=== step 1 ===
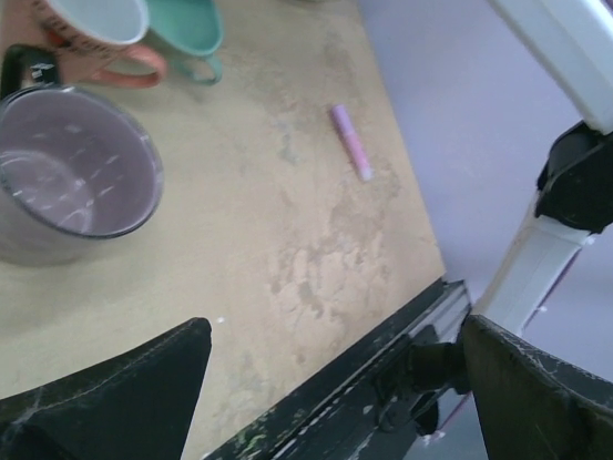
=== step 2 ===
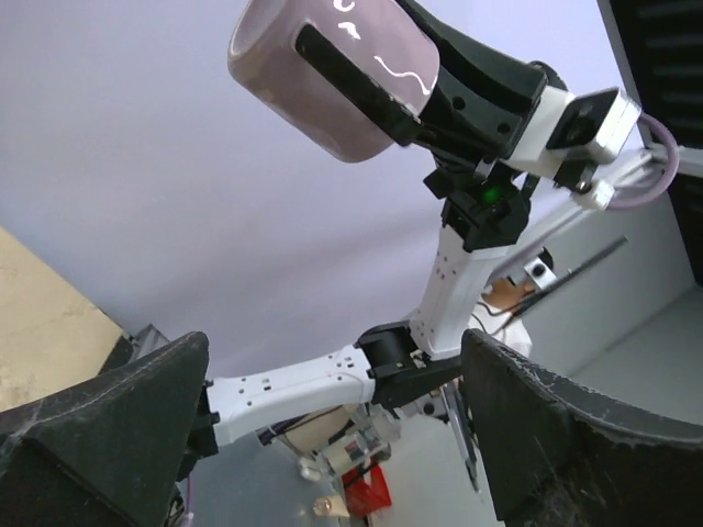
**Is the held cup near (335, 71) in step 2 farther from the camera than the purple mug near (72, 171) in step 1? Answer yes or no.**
no

